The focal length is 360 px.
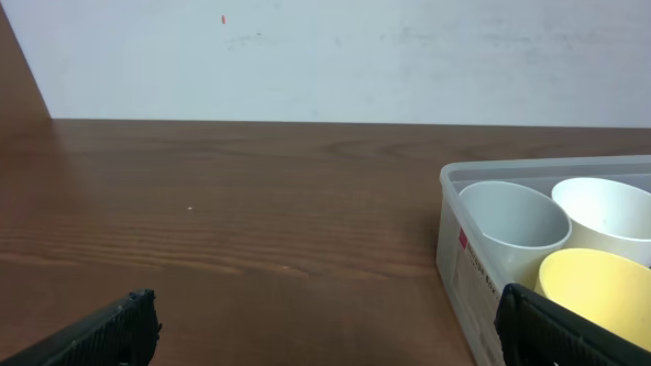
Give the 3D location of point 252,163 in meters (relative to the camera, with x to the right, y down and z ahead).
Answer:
(-0.103, -0.028, 0.500)

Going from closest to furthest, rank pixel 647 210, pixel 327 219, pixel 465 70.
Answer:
pixel 647 210
pixel 327 219
pixel 465 70

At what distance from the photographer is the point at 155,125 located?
0.614 meters

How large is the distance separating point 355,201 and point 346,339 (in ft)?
0.588

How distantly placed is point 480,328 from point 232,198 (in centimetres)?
29.9

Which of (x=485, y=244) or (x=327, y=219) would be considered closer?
(x=485, y=244)

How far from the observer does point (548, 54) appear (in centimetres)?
53.1

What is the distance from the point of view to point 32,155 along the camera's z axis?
52.3 centimetres

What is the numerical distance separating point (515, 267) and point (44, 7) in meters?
0.719

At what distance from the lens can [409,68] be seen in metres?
0.553

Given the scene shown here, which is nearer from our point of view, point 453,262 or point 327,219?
point 453,262

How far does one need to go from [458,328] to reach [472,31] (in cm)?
42.6

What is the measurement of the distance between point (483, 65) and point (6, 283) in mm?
637

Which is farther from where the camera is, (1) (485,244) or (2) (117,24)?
(2) (117,24)

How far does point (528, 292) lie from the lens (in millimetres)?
86

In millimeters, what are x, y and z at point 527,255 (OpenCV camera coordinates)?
(129, 47, 230)

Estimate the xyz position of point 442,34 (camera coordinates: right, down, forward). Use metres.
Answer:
(0.172, -0.219, 0.523)

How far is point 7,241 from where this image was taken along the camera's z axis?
1.196 feet

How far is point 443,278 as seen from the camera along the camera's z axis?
12.08 inches

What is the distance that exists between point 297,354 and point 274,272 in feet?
0.280

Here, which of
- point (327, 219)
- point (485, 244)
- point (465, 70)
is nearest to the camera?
point (485, 244)

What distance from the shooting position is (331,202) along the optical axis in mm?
421

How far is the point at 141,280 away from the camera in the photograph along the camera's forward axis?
0.320 m
